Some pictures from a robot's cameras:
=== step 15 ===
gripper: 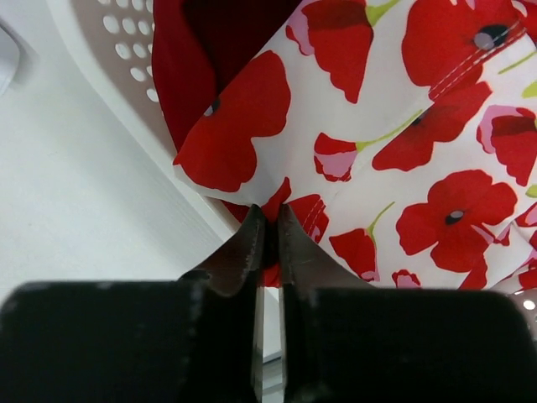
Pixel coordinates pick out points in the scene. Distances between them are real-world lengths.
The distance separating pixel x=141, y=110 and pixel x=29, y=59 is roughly 131 millimetres.
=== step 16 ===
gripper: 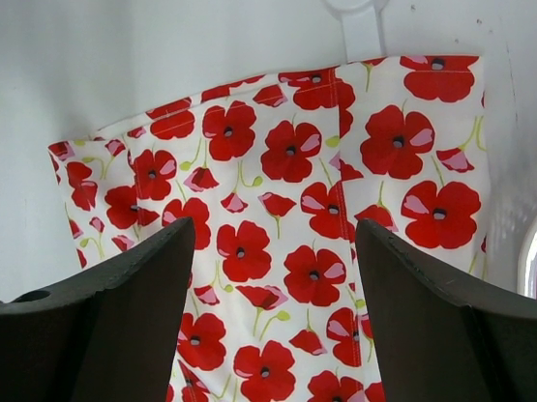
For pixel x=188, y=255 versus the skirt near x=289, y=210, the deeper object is the skirt near x=289, y=210.
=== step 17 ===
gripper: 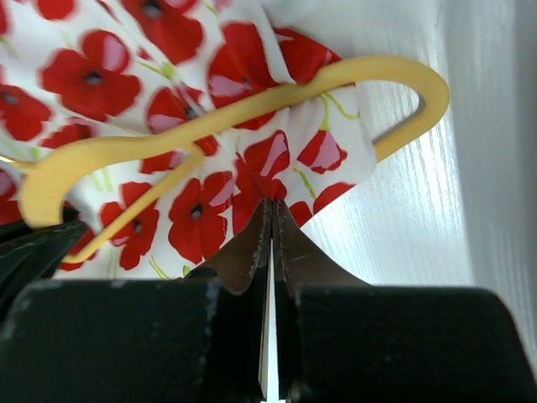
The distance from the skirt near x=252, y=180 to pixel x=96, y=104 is 111 millimetres.
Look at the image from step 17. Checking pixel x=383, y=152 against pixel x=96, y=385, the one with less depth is pixel x=96, y=385.
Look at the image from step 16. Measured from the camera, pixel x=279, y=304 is 373 millimetres away.
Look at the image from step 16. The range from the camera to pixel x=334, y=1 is 330 millimetres.
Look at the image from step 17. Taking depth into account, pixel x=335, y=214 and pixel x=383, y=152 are 51 millimetres apart.
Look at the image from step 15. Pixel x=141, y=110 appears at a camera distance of 157 millimetres.
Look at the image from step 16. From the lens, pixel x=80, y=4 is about 460 millimetres away.
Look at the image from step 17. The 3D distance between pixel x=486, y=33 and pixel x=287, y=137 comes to 117 millimetres.
